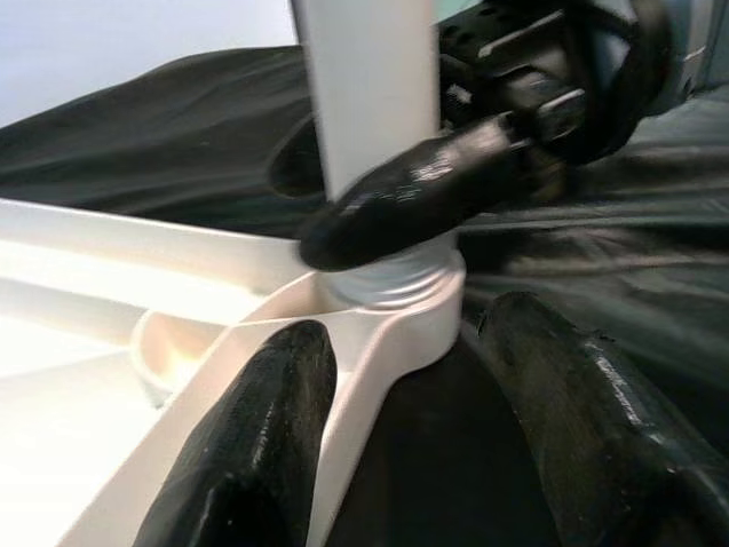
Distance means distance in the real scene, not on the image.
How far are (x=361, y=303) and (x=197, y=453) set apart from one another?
0.099m

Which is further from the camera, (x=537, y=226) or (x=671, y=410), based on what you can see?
(x=537, y=226)

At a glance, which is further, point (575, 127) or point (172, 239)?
point (172, 239)

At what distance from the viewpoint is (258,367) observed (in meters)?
0.075

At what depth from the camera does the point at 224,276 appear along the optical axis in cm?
20.3

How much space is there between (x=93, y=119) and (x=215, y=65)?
0.151m

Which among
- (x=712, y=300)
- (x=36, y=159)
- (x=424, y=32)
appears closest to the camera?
(x=424, y=32)

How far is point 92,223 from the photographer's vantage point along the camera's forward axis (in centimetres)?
22.5

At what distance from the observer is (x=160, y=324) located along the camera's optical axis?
161mm

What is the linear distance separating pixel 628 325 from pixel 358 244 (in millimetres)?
121

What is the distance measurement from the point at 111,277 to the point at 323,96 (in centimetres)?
15.1

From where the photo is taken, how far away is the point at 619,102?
134 mm

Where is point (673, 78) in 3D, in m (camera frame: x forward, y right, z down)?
(0.139, 0.094, -0.059)

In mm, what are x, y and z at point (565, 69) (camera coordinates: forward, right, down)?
(131, 58, -58)

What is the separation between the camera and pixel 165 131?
0.396 meters

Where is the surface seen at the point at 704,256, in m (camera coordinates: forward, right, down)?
(0.205, 0.152, -0.007)

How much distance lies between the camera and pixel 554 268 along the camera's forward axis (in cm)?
21.0

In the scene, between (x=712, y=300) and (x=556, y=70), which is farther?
(x=712, y=300)

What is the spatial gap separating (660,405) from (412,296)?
0.312 ft

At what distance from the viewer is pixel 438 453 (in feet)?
0.491

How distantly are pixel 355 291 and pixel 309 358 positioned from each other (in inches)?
2.91

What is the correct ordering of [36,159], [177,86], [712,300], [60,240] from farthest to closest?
[177,86]
[36,159]
[60,240]
[712,300]

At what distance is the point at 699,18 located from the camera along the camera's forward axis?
0.428 feet
